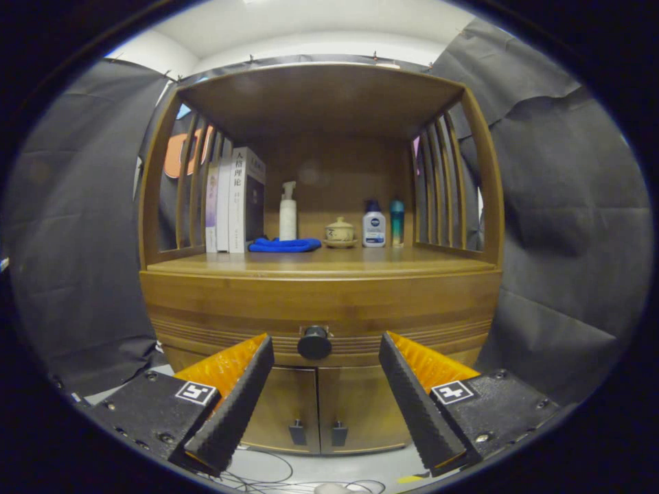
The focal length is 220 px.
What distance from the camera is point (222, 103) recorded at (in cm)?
32.0

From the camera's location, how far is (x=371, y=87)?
30.3cm

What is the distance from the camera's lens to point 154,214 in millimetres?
265

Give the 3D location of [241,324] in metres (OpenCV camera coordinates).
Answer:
(-0.115, 0.116, 0.255)

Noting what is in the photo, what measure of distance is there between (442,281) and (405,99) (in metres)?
0.41

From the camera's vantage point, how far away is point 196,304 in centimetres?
25.1

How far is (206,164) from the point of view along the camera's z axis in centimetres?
42.3

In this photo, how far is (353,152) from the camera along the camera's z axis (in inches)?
23.20

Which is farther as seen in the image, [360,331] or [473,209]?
[473,209]

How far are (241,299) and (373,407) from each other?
0.30 m

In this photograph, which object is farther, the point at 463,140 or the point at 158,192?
the point at 463,140

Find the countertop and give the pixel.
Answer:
(324, 261)

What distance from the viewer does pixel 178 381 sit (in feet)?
0.20

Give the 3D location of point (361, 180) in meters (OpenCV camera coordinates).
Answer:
(0.090, -0.218, 0.598)

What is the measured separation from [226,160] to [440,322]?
0.55m

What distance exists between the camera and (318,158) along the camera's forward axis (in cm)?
59.0

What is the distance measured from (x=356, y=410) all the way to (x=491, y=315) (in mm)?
284

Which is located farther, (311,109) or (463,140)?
(463,140)
